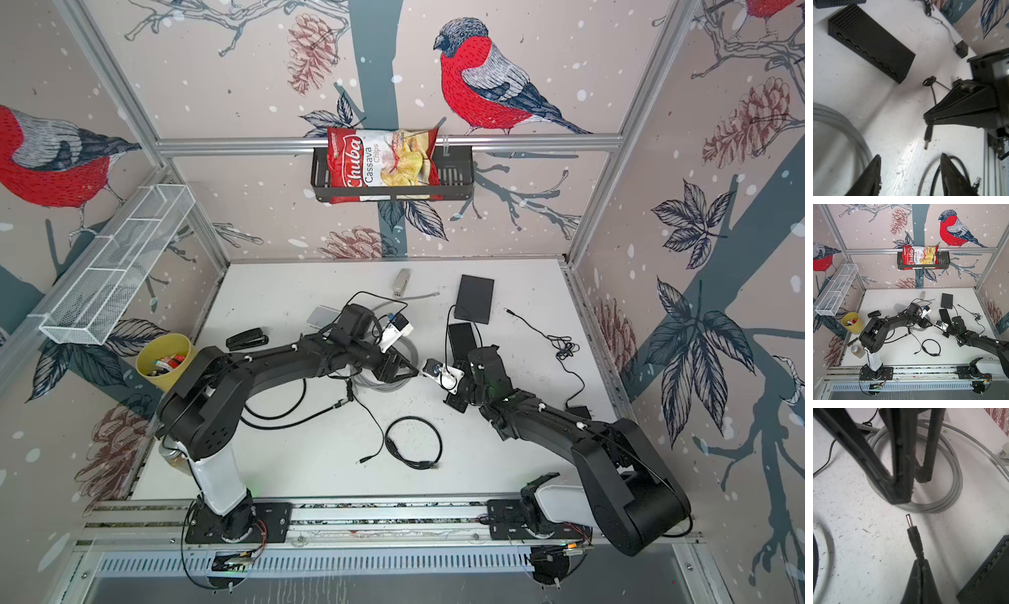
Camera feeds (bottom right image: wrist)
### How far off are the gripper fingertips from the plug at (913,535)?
29mm

